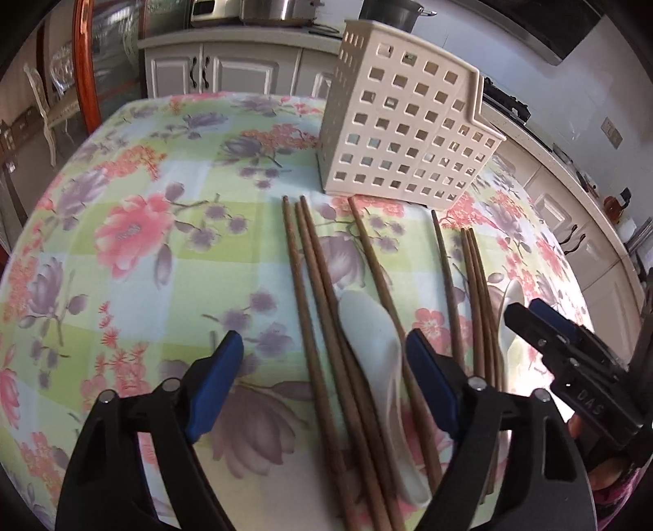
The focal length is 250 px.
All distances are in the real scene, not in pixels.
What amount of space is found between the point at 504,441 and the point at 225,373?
0.198 m

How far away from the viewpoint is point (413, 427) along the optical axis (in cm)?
12.5

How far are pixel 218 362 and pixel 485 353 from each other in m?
0.184

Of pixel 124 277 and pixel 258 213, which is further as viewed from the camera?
pixel 258 213

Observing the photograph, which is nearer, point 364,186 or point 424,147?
point 424,147

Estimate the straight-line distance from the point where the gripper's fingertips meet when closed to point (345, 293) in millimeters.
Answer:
39

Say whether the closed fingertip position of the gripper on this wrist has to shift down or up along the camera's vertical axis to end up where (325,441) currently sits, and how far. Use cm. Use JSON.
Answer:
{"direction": "down", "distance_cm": 5.7}

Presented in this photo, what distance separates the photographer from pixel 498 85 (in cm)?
69.1

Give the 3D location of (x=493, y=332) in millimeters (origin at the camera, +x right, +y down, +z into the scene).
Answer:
(139, 52, 170)

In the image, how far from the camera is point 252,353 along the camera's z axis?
132 mm

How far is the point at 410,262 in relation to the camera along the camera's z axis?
0.638ft

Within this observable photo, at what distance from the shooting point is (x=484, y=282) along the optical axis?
0.197 meters

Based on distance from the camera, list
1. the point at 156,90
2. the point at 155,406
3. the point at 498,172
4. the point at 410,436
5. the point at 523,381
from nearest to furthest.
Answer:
the point at 155,406 → the point at 410,436 → the point at 523,381 → the point at 498,172 → the point at 156,90

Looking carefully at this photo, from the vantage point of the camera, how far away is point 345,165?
0.187 m

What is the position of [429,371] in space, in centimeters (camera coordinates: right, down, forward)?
(4.3, 4.2, 9.1)

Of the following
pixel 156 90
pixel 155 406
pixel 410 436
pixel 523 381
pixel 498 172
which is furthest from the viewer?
pixel 156 90

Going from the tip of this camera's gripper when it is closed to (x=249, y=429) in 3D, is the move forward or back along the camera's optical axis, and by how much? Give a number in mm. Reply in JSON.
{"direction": "back", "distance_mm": 22}

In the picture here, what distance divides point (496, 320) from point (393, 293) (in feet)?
0.354

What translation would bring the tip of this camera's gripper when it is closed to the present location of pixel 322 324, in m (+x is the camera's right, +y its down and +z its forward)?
(-0.001, -0.001, 0.019)

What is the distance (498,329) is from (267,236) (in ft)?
0.656

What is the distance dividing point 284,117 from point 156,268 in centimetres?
25.2

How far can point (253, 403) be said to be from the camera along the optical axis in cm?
11.7

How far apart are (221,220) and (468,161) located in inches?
8.42

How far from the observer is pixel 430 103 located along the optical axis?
0.455 feet

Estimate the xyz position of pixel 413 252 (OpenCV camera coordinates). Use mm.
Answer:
(74, -14, 201)

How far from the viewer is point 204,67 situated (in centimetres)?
58.8
